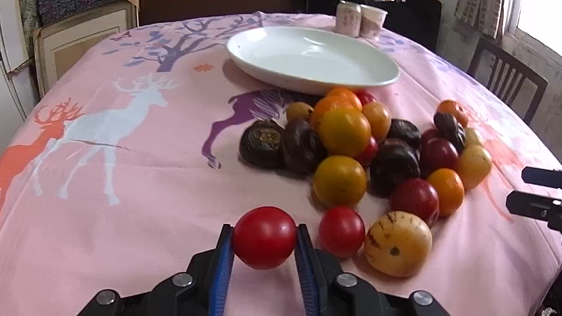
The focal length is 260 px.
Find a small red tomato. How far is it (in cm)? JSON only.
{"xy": [266, 232], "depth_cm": 10.5}
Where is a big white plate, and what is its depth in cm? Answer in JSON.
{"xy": [309, 60], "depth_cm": 37.6}
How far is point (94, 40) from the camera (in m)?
0.953
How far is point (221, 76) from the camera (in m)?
0.327
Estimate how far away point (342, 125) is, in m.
0.168
